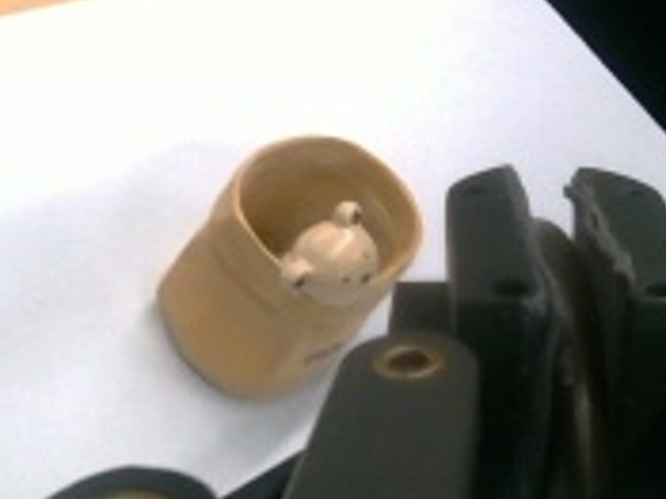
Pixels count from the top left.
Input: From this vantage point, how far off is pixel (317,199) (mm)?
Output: I'd estimate 345 millimetres.
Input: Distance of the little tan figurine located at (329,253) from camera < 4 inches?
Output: nope
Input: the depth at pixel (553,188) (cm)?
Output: That's 50.4 centimetres.
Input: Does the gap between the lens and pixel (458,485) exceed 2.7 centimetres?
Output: yep
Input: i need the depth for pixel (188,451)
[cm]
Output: The camera is 31.9 centimetres from pixel (188,451).
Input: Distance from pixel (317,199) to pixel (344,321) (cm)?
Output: Estimated: 6.0 centimetres.
